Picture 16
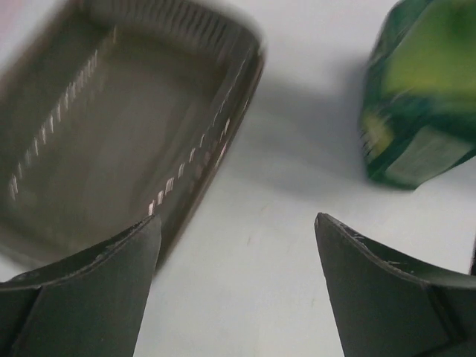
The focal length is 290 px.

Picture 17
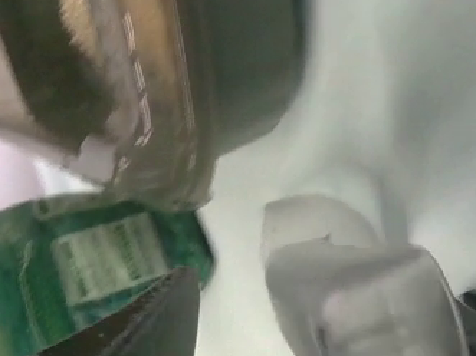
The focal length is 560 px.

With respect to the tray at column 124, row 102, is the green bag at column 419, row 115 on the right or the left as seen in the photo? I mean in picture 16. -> right
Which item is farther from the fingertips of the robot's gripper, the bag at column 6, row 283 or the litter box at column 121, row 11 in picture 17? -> bag
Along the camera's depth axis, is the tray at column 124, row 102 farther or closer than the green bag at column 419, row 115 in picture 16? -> farther
